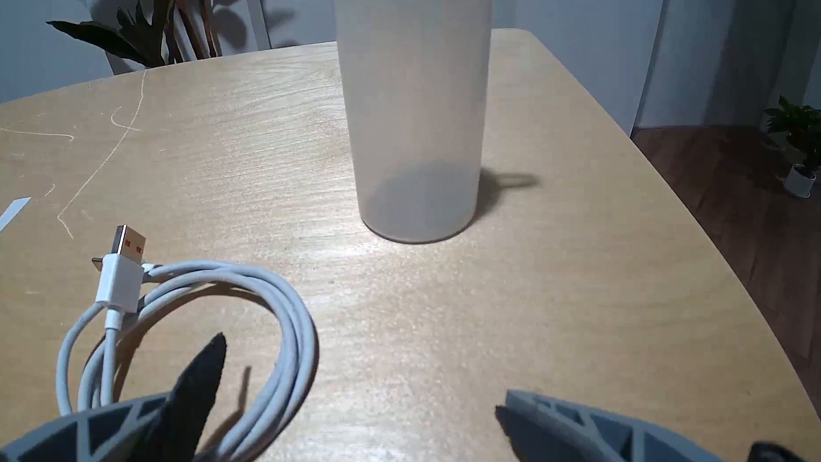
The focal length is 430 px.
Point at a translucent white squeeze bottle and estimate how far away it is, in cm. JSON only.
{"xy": [410, 79], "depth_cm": 12.7}
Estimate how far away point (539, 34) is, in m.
1.27
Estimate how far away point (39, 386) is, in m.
0.14
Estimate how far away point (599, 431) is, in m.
0.08
